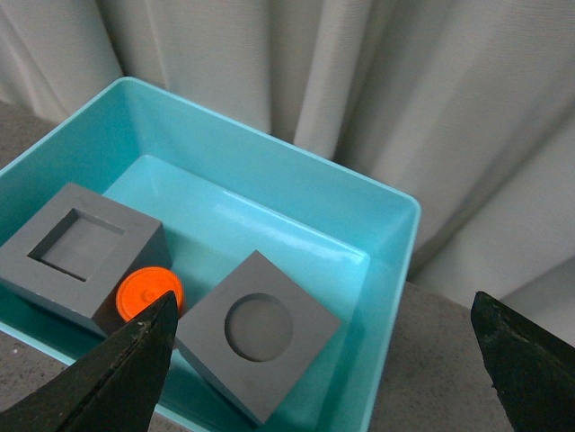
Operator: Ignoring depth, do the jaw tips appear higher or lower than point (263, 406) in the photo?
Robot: The jaw tips are higher in the photo.
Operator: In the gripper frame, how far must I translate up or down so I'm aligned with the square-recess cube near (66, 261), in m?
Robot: Move 0.095 metres down.
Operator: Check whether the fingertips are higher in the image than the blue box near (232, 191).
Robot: No.
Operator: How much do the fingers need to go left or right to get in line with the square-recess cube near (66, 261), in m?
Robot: Looks like 0.179 metres left.
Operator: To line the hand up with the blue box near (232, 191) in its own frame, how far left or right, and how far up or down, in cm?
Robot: Shift 7.4 centimetres left and 10.7 centimetres down.
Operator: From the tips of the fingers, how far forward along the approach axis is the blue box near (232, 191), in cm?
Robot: 29.7 centimetres more.
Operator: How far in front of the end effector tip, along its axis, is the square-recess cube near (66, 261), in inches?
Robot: 5.7 inches or so.
